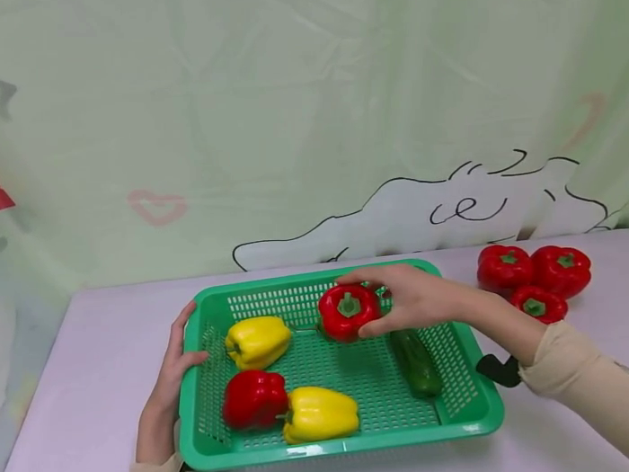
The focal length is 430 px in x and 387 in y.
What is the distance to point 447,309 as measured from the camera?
0.410 metres

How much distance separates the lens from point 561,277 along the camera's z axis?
23.99 inches

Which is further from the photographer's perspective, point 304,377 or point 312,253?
point 312,253

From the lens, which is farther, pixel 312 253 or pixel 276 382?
pixel 312 253

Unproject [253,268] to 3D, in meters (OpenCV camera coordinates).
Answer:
(-0.110, 0.065, 0.763)

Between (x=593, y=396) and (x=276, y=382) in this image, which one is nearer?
(x=593, y=396)

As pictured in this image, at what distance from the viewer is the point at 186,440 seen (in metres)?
0.446

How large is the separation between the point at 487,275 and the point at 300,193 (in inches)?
11.74

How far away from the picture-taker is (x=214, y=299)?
1.978 ft

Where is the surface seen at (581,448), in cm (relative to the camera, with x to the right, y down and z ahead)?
(31.2, 27.5, 50.4)

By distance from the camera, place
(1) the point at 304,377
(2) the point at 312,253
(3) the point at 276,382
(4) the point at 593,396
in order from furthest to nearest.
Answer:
1. (2) the point at 312,253
2. (1) the point at 304,377
3. (3) the point at 276,382
4. (4) the point at 593,396

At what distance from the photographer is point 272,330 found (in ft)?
1.963

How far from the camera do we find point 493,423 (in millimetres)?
437

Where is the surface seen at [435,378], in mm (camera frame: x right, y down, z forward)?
(155, 203, 552)

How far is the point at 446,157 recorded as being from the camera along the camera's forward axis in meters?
0.596

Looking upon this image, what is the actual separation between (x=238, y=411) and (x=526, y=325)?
0.331 metres

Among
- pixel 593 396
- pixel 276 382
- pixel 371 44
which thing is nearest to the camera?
pixel 593 396

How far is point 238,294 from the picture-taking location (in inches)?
24.10

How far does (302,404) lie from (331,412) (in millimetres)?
36

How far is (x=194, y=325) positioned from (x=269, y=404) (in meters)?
0.154

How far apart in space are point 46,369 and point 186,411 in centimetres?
32.4

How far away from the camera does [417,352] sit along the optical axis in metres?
0.580

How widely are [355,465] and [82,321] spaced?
0.524m
